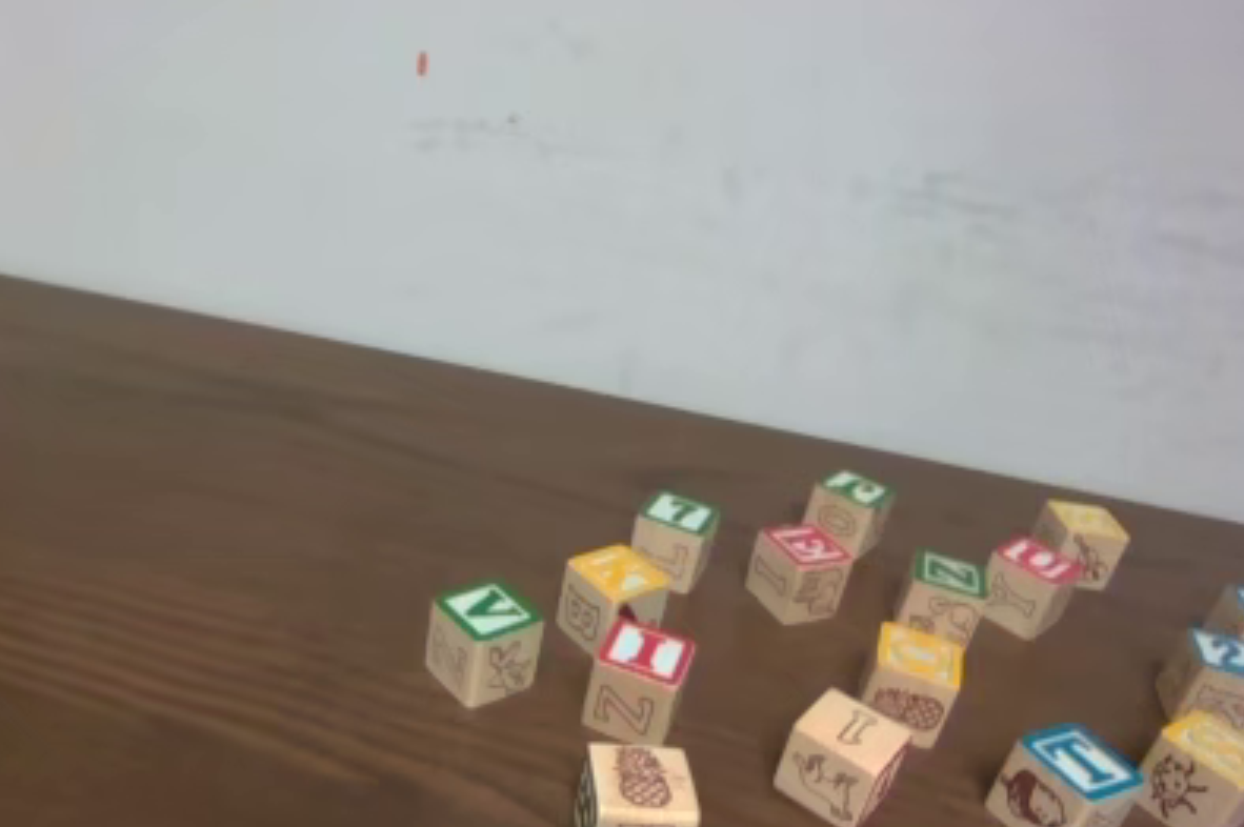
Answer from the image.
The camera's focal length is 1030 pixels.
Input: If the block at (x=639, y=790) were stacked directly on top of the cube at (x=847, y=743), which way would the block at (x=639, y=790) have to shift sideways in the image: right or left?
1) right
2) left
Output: 1
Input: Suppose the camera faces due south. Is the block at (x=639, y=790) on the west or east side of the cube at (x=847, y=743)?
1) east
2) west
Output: 1
